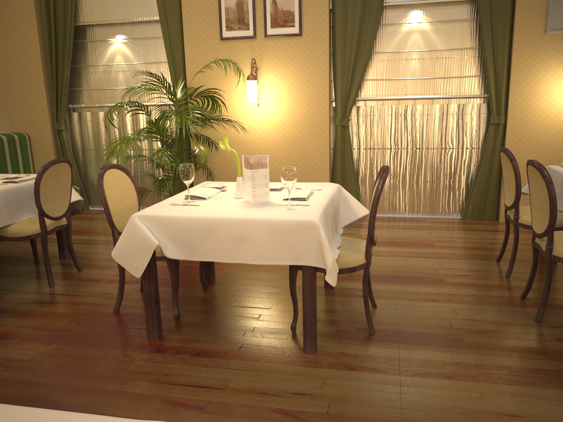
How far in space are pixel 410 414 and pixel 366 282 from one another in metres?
0.85

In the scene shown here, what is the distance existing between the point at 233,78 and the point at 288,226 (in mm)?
3499

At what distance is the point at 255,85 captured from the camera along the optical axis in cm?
518

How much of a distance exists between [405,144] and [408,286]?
2385mm

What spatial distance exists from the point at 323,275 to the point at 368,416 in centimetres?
173

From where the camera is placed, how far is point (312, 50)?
17.3ft

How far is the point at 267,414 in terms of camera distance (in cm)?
212

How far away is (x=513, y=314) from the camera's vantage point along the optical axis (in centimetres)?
303

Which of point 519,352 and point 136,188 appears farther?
point 136,188

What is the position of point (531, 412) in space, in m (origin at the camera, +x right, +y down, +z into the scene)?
(1.07, 0.87, 2.09)

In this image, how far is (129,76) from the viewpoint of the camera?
602 centimetres

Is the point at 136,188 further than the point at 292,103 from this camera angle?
No

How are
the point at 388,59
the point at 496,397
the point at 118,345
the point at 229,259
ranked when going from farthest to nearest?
the point at 388,59 > the point at 118,345 > the point at 229,259 > the point at 496,397

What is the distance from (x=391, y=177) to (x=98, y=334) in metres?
3.73

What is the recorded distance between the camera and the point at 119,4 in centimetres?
574

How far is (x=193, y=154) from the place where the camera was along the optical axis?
5.35m

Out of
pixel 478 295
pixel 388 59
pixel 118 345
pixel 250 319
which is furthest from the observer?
pixel 388 59

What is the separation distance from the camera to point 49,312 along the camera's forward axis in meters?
3.23

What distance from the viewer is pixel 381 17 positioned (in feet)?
17.3

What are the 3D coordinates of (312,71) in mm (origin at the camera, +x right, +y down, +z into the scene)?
(333, -1521, 5320)

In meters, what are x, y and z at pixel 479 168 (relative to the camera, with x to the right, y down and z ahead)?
(2.13, -0.46, 5.24)

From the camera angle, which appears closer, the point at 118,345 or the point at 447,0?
the point at 118,345

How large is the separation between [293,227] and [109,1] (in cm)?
467
